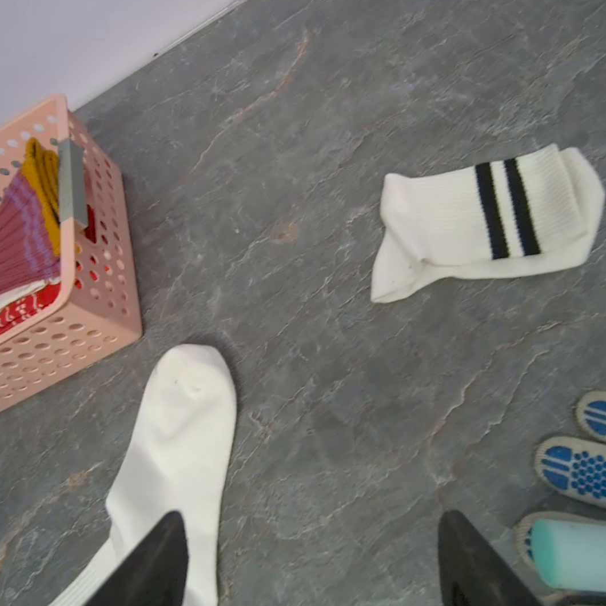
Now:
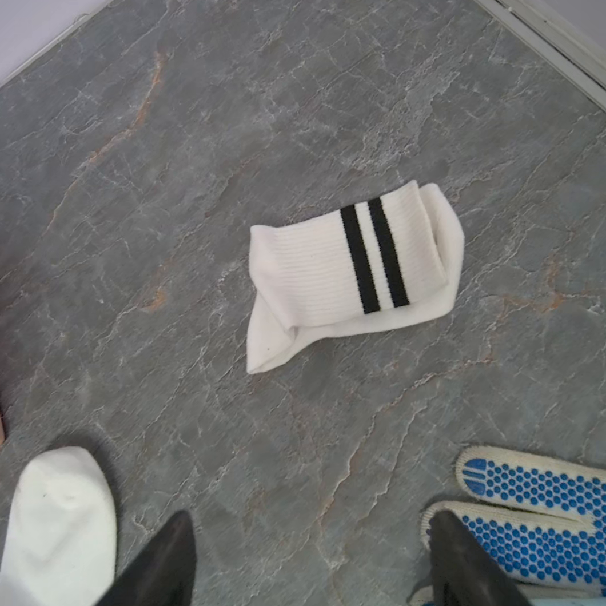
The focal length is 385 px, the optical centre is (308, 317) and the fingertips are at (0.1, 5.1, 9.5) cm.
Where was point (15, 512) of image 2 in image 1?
[149, 392]
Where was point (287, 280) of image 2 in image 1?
[418, 222]
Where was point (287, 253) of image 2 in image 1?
[420, 200]
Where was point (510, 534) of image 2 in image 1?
out of view
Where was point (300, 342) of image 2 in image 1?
[424, 278]
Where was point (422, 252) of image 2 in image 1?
[560, 206]
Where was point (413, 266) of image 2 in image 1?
[547, 219]
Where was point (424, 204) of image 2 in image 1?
[564, 165]
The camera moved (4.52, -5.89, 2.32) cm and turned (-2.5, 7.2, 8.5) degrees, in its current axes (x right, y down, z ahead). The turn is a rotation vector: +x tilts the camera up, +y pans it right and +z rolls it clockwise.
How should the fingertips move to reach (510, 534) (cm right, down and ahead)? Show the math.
Match in image 1: out of view, so can't triangulate
Depth by eye ~ 18.9 cm
Right of the camera ~ 9.9 cm
Down from the camera ~ 10.0 cm
Offset = (right, down, depth) - fingertips = (9.9, 10.0, 18.9) - (0.1, 5.1, 9.5) = (9.8, 4.9, 9.4) cm
Between the fingers? no
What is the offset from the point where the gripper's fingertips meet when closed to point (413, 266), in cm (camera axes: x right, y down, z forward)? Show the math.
Match in image 1: (547, 219)
Lens distortion: small
With the camera's turn undone = (547, 219) rotated by (2.5, -7.2, -8.5) degrees = (470, 179)
Disparity in y = 179 - 266 = -87 px
Pixels from centre = 179 - 317 = -138 px
Depth = (focal length * move down - pixels from centre * move ahead) / disparity = (385 * (-5.89) - (-138) * 2.32) / (-87) = (-2267.65 - (-320.16)) / (-87) = -1947.49 / (-87) = 22.4 cm
Right of the camera ~ 6.1 cm
Down from the camera ~ -2.8 cm
Offset = (right, down, depth) - fingertips = (6.1, -2.8, 22.4) - (0.1, 5.1, 9.5) = (6.0, -7.9, 12.9) cm
Between the fingers? no
